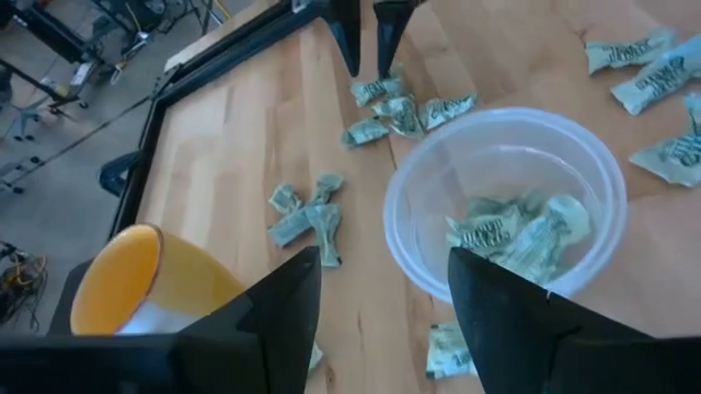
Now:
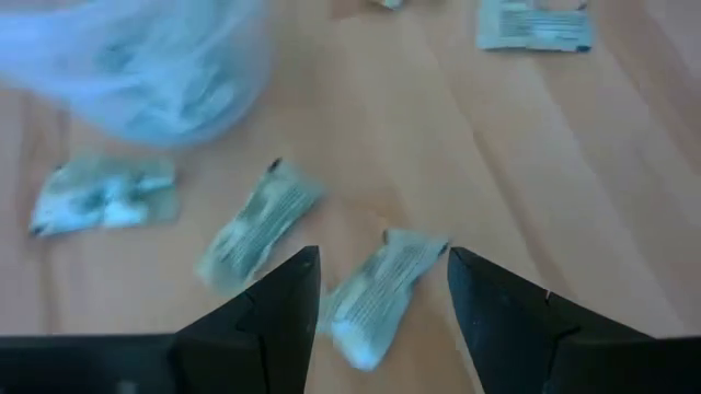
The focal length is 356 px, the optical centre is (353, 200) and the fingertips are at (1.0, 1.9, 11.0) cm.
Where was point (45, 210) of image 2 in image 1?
[435, 361]
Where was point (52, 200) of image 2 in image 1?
[439, 354]
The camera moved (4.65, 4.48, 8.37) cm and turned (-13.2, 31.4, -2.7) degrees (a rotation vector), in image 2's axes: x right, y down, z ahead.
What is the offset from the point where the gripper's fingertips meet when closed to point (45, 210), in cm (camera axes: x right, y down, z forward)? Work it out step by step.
Match in image 1: (435, 361)
Lens distortion: small
With the camera's turn undone = (435, 361) rotated by (13.2, -31.4, 2.7) degrees = (229, 271)
Shift in x = 229 - 45 = 184 px
Pixels from centre = 229 - 353 = -124 px
Depth = (focal length × move right - pixels from centre × move ahead) / shift = (356 × 4.65 - (-124) × 8.37) / 184 = (1655.4 - (-1037.88)) / 184 = 2693.28 / 184 = 14.6 cm
Right of the camera ≈ -12.8 cm
Down from the camera ≈ 0.4 cm
Offset = (right, down, depth) - fingertips = (-12.8, 0.4, 14.6) - (1.0, 1.9, 11.0) = (-13.8, -1.5, 3.6) cm
Between the fingers? no
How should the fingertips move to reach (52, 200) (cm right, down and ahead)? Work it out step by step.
Match in image 1: (439, 354)
Lens distortion: small
With the camera's turn undone = (439, 354) rotated by (13.2, -31.4, 2.7) degrees = (233, 264)
Shift in x = 233 - 52 = 181 px
Pixels from centre = 233 - 353 = -120 px
Depth = (focal length × move right - pixels from centre × move ahead) / shift = (356 × 4.65 - (-120) × 8.37) / 181 = (1655.4 - (-1004.4)) / 181 = 2659.8 / 181 = 14.7 cm
Right of the camera ≈ -12.6 cm
Down from the camera ≈ 0.0 cm
Offset = (right, down, depth) - fingertips = (-12.6, 0.0, 14.7) - (1.0, 1.9, 11.0) = (-13.6, -1.9, 3.7) cm
Between the fingers? no
